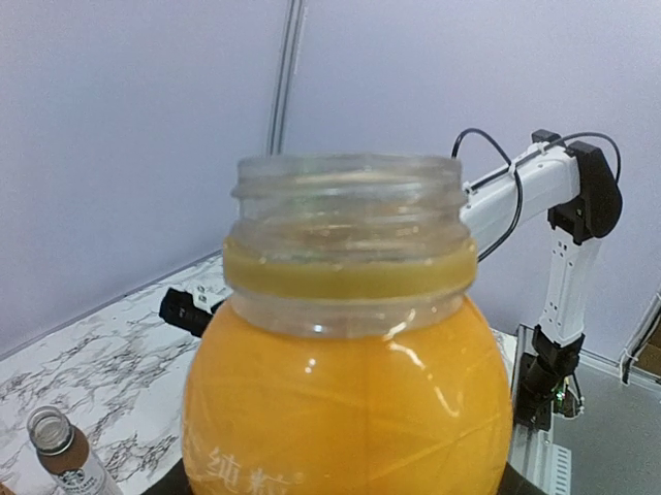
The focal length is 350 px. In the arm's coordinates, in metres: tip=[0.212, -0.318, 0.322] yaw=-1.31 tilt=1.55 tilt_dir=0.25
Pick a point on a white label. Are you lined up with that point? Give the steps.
White label: at (90, 480)
Going straight down, the gripper lands: below the picture
Offset right in the picture ≈ -0.185 m
Offset up in the picture ≈ 0.041 m
Picture right, in the arm's axes = (cos(yaw), sin(yaw)) = (cos(-1.31), sin(-1.31)) = (0.258, -0.966)
Picture up, in the arm's axes = (-sin(yaw), cos(yaw)) = (0.966, 0.258)
Move = offset right * picture right + offset up * picture up = -0.185 * (0.258, -0.966) + 0.041 * (0.966, 0.258) = (-0.008, 0.189) m
Target = tip + move = (0.212, -0.318) + (-0.008, 0.189) = (0.204, -0.129) m
Distance to move = sqrt((-0.008)^2 + 0.189^2) = 0.189 m
Lined up (within 0.02 m)? 0.189 >= 0.02, so no
